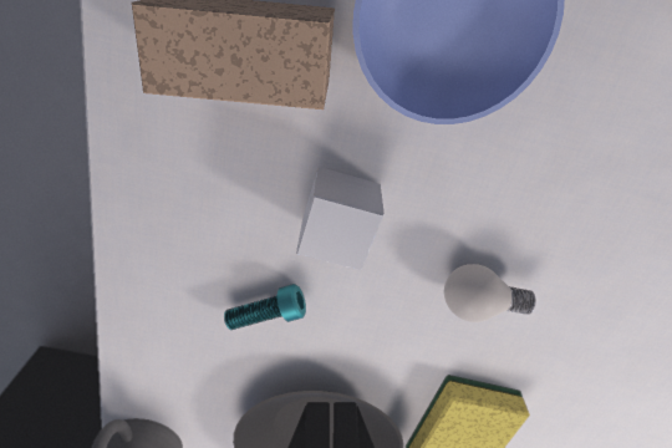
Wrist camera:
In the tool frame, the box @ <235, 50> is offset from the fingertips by 4.1 centimeters to the left, 6.7 centimeters up and 13.1 centimeters forward.
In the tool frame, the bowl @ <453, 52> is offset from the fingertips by 6.3 centimeters to the right, 6.2 centimeters up and 18.1 centimeters forward.
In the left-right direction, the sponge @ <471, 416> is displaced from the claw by 10.8 centimeters to the right.
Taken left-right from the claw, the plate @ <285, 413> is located 4.1 centimeters to the left.
